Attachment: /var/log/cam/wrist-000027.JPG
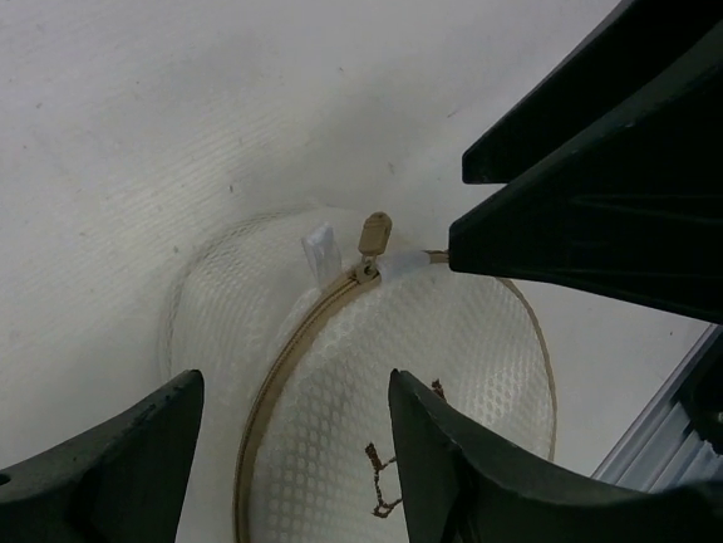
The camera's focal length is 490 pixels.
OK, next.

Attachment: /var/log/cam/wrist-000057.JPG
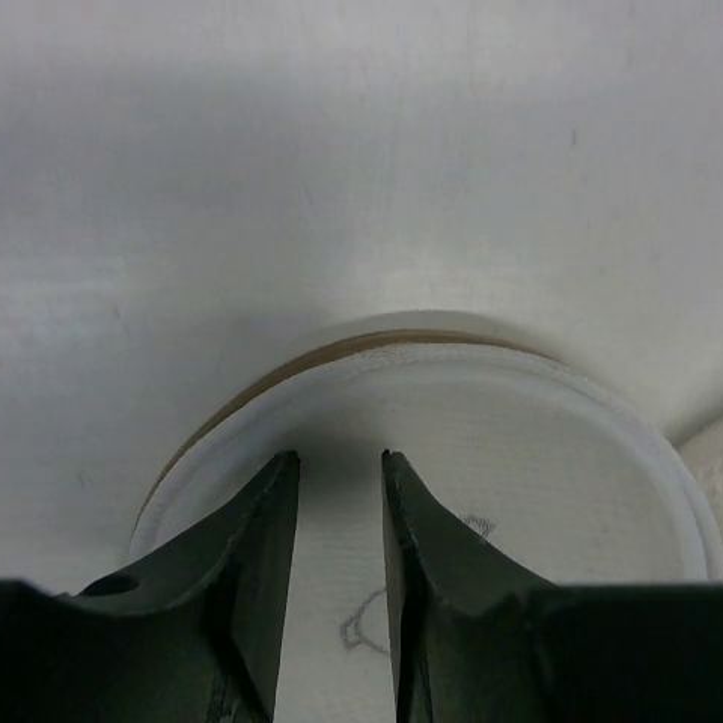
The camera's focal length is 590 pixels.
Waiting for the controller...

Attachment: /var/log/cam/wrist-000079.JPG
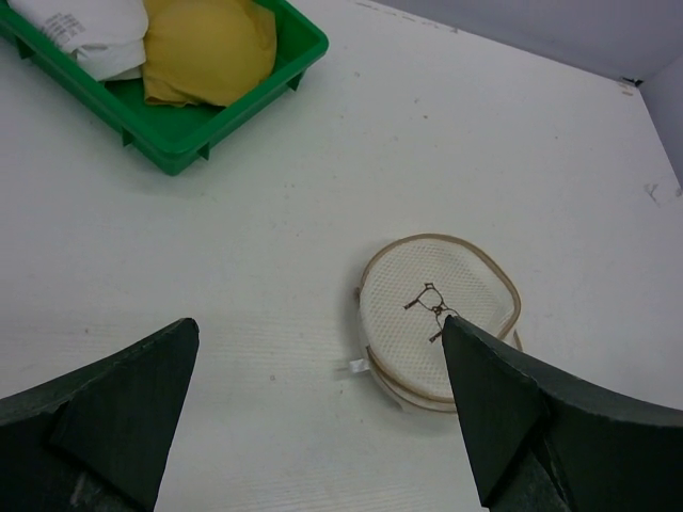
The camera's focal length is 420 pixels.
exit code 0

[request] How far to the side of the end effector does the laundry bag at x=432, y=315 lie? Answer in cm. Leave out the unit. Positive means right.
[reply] 8.8
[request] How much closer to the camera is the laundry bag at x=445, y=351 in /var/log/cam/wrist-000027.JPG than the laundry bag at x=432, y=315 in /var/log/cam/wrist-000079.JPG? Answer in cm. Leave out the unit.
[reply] 19.9
